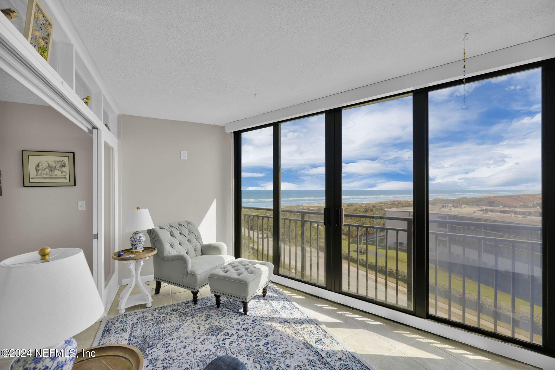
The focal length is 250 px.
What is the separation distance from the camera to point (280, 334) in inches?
94.2

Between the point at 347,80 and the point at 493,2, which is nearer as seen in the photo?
the point at 493,2

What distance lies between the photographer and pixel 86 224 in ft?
7.48

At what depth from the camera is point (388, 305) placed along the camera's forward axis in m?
2.75

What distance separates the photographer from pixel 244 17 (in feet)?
5.39

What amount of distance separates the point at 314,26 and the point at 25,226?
215cm

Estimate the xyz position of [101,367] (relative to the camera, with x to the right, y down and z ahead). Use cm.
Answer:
(-76, 79, 110)

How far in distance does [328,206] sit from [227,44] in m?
2.12

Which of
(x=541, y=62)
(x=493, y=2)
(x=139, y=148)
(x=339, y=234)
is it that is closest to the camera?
(x=493, y=2)

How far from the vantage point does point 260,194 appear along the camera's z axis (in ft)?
13.5

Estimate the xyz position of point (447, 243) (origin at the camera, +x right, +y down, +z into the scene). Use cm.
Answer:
(161, 56, 241)

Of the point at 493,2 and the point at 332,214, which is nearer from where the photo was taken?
the point at 493,2

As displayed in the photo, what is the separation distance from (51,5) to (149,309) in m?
2.84

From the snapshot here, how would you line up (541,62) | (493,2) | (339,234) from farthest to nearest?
(339,234), (541,62), (493,2)

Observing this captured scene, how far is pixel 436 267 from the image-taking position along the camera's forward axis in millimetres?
2451

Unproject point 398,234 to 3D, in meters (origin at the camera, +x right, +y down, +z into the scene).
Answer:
(1.33, 0.55, 2.79)

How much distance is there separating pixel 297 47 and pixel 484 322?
2.85m

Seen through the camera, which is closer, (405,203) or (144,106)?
(405,203)

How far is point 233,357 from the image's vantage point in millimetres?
1038

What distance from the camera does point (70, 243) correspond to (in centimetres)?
200

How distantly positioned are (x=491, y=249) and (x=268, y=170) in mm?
2773

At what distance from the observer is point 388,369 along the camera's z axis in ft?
6.39

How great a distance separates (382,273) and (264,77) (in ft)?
8.29
